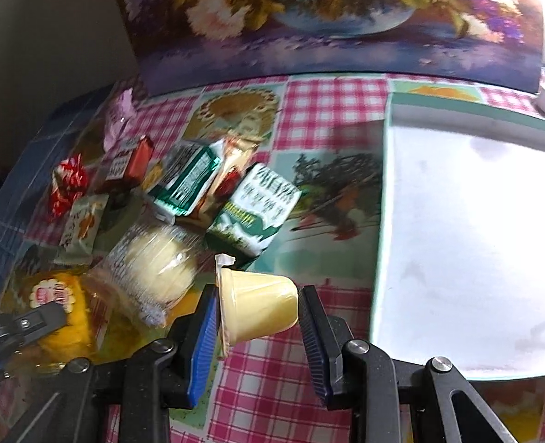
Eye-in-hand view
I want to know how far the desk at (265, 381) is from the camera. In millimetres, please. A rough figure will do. 165 millimetres.
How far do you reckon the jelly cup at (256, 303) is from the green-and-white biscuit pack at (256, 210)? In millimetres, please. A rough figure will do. 87 millimetres.
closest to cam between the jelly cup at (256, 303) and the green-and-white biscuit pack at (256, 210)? The jelly cup.
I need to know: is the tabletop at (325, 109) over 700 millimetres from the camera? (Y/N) N.
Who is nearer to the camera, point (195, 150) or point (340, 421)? Point (340, 421).
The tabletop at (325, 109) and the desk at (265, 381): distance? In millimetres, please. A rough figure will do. 259 millimetres.
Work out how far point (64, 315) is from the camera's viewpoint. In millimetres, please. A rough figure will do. 139 millimetres.
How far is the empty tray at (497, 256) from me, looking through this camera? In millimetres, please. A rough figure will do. 162 millimetres.
